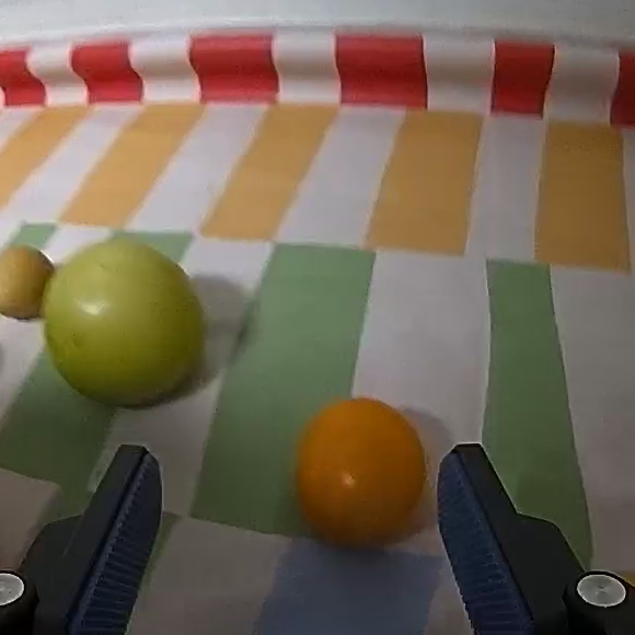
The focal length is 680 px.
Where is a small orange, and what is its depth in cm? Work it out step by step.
Location: (358, 461)
Endpoints: (360, 397), (360, 544)
Size in the image = 544 - 397 = 147 px
Actual size ≈ 3.6 cm
Distance = focal length · actual size / size in the image = 680 · 3.6 / 147 = 16.7 cm
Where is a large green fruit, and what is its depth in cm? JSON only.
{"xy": [122, 312], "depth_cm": 18.3}
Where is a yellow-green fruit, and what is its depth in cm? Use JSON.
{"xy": [18, 278], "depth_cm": 22.7}
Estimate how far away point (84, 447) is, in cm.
19.3
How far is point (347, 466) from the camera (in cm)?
15.3
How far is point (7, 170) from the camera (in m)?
0.325
